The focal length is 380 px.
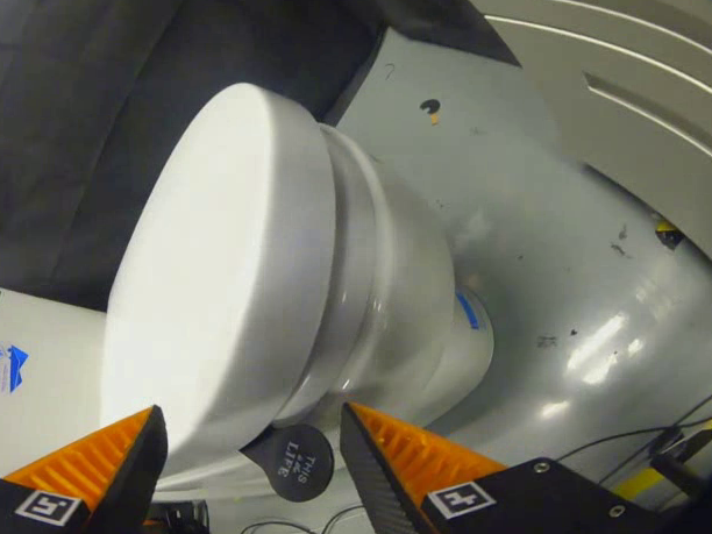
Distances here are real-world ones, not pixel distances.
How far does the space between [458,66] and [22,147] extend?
1090 mm

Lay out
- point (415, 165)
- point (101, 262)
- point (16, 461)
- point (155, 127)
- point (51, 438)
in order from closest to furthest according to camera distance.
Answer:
point (16, 461) < point (51, 438) < point (415, 165) < point (155, 127) < point (101, 262)

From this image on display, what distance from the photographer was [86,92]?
2.252ft

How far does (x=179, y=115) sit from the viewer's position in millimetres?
848

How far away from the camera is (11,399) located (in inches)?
11.48

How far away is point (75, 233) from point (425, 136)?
964mm

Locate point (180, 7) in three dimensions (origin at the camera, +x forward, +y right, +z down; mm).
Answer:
(674, -387, -761)

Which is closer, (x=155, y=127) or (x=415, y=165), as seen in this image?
(x=415, y=165)

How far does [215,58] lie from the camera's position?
80.3cm

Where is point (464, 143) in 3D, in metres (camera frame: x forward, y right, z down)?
(0.609, 0.197, -0.234)

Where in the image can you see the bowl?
(403, 297)

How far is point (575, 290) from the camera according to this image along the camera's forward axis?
1.321 ft

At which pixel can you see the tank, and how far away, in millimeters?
(13, 378), 312 millimeters

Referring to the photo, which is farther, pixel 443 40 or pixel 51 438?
pixel 443 40

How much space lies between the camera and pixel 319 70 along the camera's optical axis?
95.0 cm

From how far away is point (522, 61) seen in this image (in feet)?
0.849

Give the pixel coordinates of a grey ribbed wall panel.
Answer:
(641,52)

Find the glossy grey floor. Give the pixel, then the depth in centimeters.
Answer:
(548,227), 45.7 centimeters

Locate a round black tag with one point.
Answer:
(299,462)

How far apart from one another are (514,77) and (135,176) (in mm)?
956

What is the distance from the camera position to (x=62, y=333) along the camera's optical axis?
1.321 ft

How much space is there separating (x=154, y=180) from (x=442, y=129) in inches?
30.03
